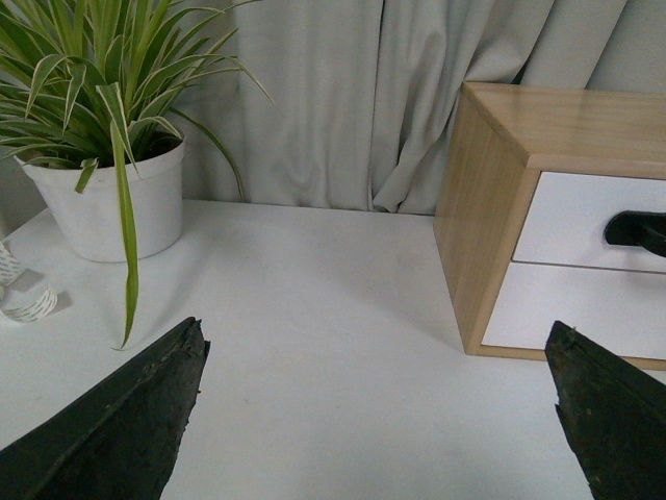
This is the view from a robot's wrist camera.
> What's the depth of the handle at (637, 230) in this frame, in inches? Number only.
12.2
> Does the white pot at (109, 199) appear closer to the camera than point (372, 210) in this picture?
Yep
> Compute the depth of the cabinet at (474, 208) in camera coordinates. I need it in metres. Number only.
0.420
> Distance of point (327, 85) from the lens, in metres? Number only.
0.546
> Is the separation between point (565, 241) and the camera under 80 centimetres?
Yep
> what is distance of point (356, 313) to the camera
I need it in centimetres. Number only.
46.1
